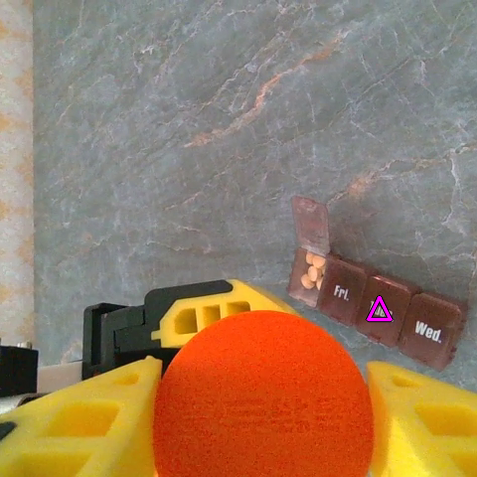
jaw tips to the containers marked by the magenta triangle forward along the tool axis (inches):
5
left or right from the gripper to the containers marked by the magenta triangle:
right
